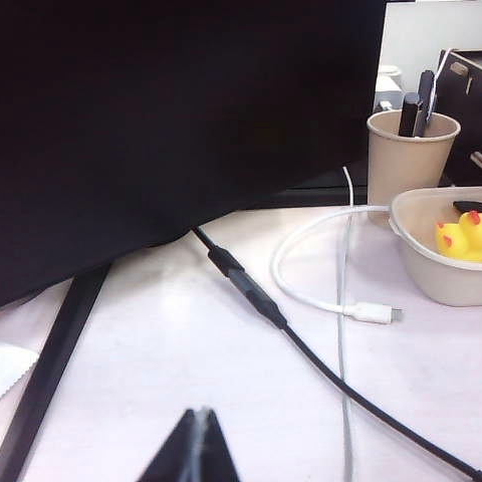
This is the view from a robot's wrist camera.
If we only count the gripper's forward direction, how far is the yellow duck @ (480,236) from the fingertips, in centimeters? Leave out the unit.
23.2
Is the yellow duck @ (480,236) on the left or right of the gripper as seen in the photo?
right
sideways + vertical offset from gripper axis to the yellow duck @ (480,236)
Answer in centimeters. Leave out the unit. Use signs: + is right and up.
[17.8, -7.9]
